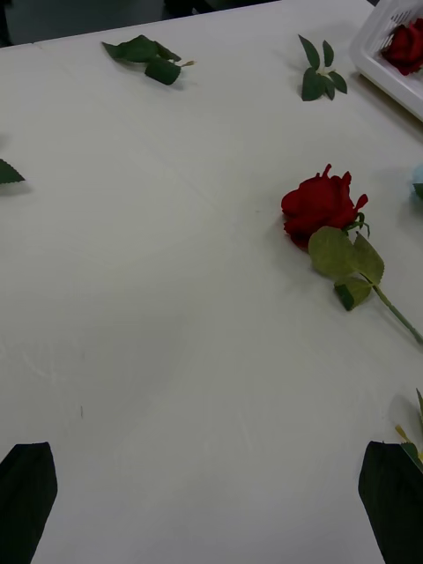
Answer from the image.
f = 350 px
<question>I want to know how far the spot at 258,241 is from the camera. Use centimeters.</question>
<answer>The camera is 34.9 cm from the spot at 258,241.</answer>
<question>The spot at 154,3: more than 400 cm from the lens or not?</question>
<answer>No</answer>
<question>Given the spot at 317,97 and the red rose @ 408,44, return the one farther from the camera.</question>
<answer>I'd go with the red rose @ 408,44.</answer>
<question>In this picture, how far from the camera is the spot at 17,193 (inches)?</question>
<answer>Around 11.3 in.</answer>
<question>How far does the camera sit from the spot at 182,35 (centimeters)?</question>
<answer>About 50.1 cm.</answer>
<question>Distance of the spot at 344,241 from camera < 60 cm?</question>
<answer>Yes</answer>
